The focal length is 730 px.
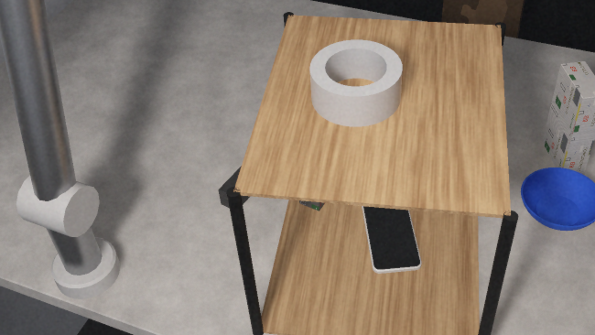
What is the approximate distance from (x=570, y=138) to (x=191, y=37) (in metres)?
0.802

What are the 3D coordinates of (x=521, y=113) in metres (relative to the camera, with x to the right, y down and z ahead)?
(0.407, -0.097, 1.312)

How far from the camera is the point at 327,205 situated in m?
1.178

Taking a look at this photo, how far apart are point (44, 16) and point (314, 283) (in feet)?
1.721

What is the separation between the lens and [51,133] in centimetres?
90.9

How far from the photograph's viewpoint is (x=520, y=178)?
3.944 ft

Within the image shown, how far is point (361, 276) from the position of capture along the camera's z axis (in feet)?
3.529

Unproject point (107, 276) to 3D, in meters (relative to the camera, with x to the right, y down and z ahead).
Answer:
(-0.279, 0.161, 1.076)

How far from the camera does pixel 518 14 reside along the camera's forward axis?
2.387m

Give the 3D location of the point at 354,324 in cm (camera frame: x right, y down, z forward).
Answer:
(8.0, 22.0, 102.0)

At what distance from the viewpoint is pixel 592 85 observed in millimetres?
1096

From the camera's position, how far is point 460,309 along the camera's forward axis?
1.026m

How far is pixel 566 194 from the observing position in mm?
1162

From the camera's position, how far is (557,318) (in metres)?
1.013

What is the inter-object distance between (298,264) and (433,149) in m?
0.341

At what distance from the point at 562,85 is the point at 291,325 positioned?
1.860ft

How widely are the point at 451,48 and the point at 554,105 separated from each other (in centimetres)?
30.0
